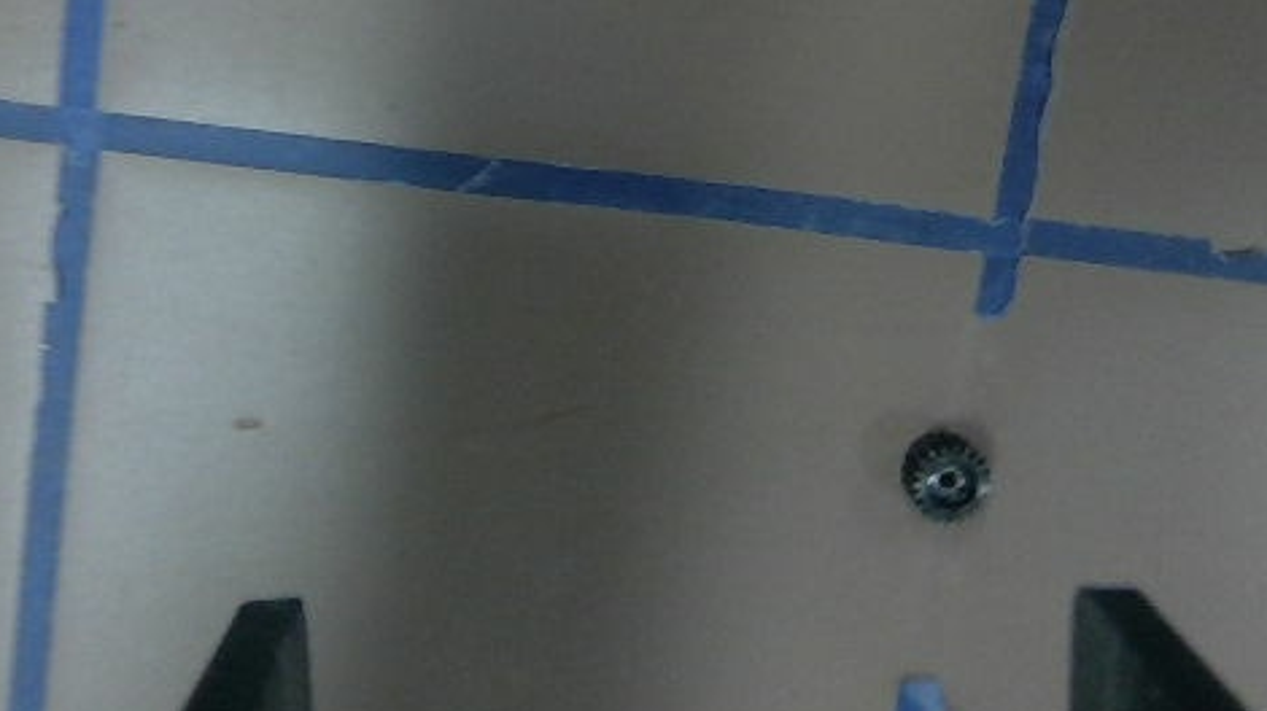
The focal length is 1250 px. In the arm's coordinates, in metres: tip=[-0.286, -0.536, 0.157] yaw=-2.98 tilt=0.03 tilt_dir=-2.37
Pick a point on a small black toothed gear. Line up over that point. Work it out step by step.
Small black toothed gear: pixel (944, 475)
Spot straight below the gripper: (618, 329)
Gap right in the picture ~ 0.086 m
Gap up in the picture ~ -0.041 m
Picture right, in the arm's axes = (cos(yaw), sin(yaw)) = (cos(-2.98), sin(-2.98)) = (-0.987, -0.161)
Picture up, in the arm's axes = (-sin(yaw), cos(yaw)) = (0.161, -0.987)
Move = gap right * picture right + gap up * picture up = 0.086 * (-0.987, -0.161) + (-0.041) * (0.161, -0.987) = (-0.091, 0.027) m
Goal = tip + move = (-0.286, -0.536) + (-0.091, 0.027) = (-0.377, -0.509) m
Distance to move = sqrt((-0.091)**2 + 0.027**2) = 0.095 m
Lined up to begin with (within 0.02 m)? 0.095 >= 0.02, so no
